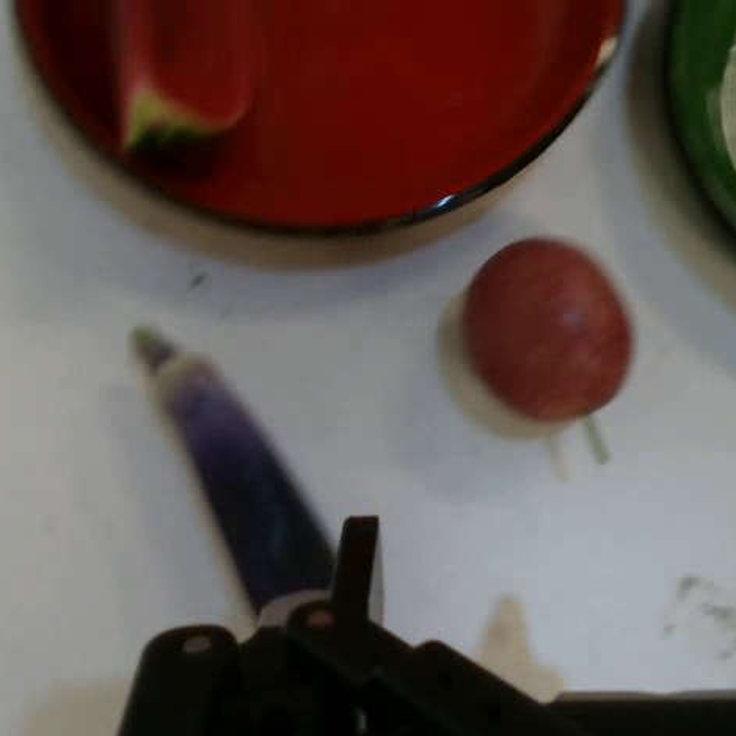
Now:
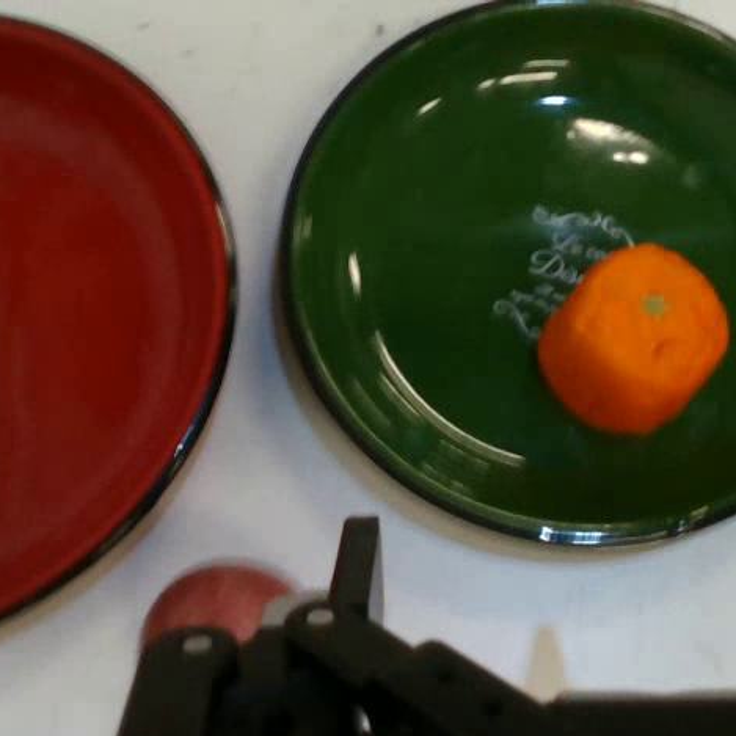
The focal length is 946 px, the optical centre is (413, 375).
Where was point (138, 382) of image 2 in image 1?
[499, 94]
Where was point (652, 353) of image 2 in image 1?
out of view
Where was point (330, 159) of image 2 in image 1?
out of view
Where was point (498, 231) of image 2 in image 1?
out of view
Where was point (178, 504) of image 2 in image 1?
[504, 209]
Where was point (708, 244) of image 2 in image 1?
out of view
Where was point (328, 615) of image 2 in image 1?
on the gripper
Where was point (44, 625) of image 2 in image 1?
[371, 271]
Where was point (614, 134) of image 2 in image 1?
out of view
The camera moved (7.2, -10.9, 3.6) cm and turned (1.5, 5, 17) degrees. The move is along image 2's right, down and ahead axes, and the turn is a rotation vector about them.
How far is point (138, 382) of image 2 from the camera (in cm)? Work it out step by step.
Same point in image 1: (499, 94)
Lens distortion: small
Without the rotation = (499, 94) rotated by (-1.5, -5, -17) degrees = (336, 120)
Parallax in y = 120 - 382 = -262 px
Pixels from centre = 120 - 375 = -255 px
Depth = (focal length * move down - pixels from centre * move ahead) / parallax = (946 * (-10.9) - (-255) * 3.6) / (-262) = (-10311.4 - (-918)) / (-262) = -9393.4 / (-262) = 35.9 cm
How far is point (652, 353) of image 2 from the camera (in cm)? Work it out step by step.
Same point in image 1: out of view, so can't triangulate
Estimated depth ~ 32.7 cm
